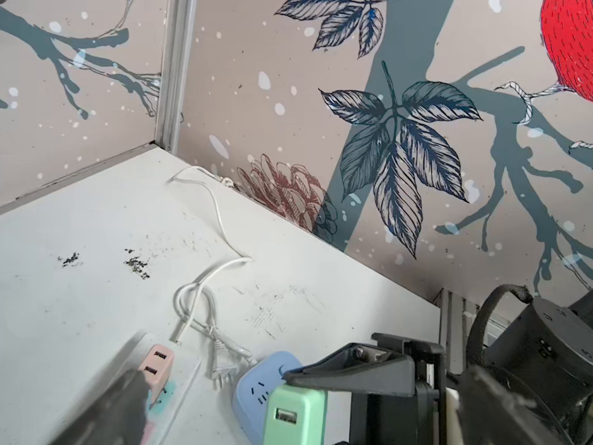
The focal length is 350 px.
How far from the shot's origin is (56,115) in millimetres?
608

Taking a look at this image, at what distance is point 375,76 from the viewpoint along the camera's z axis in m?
0.596

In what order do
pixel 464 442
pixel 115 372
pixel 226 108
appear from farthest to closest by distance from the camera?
1. pixel 226 108
2. pixel 115 372
3. pixel 464 442

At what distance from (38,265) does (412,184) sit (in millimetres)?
622

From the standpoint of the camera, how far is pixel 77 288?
1.666ft

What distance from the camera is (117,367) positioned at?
1.474 ft

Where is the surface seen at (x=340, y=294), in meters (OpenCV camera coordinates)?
(0.081, 0.119, 0.655)

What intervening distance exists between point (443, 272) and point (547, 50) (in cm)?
41.5

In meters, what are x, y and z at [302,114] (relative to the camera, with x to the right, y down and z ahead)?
(0.012, -0.206, 0.693)

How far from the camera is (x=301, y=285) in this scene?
643 mm

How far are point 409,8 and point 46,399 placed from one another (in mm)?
678

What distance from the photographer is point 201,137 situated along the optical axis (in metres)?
0.843

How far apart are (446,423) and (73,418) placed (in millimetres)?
377

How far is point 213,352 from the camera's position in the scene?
0.503 meters

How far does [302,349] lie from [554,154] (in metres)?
0.491

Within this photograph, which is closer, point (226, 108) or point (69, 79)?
point (69, 79)

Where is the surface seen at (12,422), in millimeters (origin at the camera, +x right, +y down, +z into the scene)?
(-286, 186, 381)

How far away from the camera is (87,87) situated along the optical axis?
633 millimetres

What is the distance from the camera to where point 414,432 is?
229 mm

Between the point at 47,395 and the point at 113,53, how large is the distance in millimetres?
533

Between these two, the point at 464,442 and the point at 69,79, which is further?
the point at 69,79

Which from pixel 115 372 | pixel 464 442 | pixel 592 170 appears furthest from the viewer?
pixel 592 170

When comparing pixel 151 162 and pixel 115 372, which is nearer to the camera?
pixel 115 372
